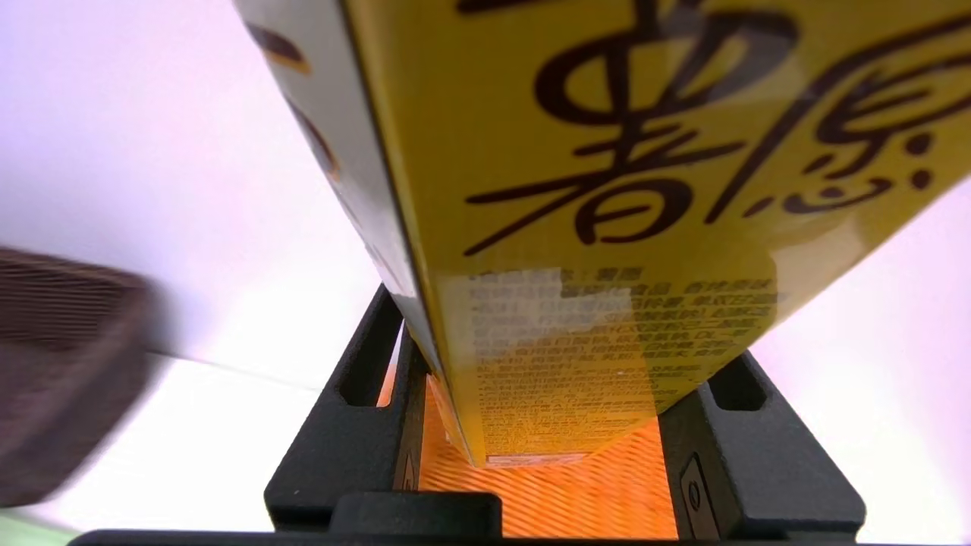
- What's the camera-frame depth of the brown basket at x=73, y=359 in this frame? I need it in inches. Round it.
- 18 inches
